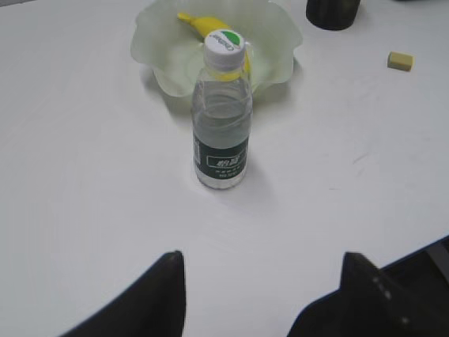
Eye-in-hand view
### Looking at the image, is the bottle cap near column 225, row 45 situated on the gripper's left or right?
left

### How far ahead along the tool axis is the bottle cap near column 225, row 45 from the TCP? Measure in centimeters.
20.9

